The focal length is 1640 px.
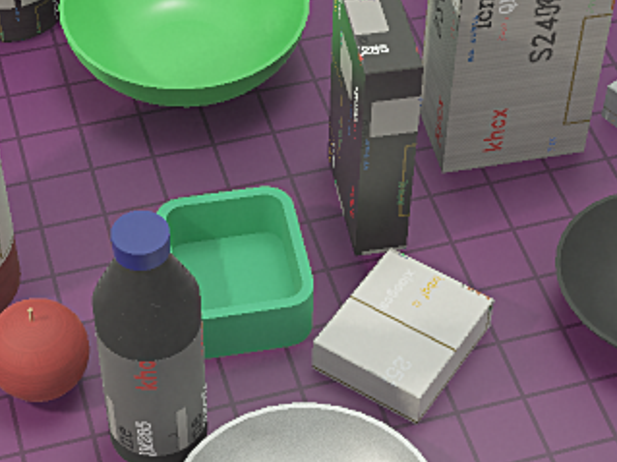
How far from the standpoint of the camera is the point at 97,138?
44.49 inches

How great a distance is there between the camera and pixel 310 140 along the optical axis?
44.57 inches

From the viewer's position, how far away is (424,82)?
1.122 meters

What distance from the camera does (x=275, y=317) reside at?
3.250 ft

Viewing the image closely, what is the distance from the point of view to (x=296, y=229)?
1.026 meters

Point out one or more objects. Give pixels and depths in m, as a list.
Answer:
- bowl [184,12]: 1.209 m

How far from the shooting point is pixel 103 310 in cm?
86.4
